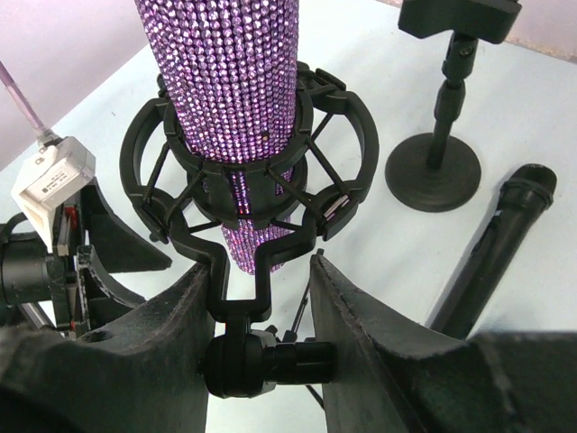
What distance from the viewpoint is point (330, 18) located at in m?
0.664

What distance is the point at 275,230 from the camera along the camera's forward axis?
0.162 meters

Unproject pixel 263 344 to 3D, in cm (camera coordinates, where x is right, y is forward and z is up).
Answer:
(-0.7, 10.6, -3.5)

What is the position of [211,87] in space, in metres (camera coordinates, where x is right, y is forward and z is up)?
(-0.020, 0.100, 0.034)

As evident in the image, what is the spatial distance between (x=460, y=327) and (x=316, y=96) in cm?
31.3

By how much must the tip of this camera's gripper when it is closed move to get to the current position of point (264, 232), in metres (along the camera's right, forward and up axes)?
(-0.001, 0.009, 0.011)

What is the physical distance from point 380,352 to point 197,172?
8.7 centimetres

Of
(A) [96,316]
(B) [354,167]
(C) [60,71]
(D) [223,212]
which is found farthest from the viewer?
(C) [60,71]

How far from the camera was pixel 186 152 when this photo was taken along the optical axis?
12.6 centimetres

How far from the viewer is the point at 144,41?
78.4 cm

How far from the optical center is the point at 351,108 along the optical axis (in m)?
0.152

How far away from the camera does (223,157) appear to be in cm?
12.3

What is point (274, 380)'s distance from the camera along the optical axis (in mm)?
103

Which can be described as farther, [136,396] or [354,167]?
[354,167]

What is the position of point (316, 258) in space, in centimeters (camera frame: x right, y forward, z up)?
(1.1, 14.9, -1.6)

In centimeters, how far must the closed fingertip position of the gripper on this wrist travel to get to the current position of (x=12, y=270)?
22.9

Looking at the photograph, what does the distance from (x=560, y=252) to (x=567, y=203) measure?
0.062 meters

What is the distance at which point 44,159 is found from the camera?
0.825 ft

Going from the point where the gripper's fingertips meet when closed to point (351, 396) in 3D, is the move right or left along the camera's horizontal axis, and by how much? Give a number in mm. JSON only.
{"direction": "right", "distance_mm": 22}

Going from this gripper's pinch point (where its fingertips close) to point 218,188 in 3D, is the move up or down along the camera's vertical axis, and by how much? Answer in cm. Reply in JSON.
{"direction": "up", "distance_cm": 2.7}

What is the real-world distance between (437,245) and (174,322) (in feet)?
1.364

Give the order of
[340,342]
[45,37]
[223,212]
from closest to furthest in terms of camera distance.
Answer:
[340,342], [223,212], [45,37]

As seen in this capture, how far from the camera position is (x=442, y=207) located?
0.462 meters

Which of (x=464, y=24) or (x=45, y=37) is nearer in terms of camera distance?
(x=464, y=24)

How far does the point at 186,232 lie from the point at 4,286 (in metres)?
0.230

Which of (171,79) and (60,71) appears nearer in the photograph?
(171,79)

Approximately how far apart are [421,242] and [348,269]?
89mm
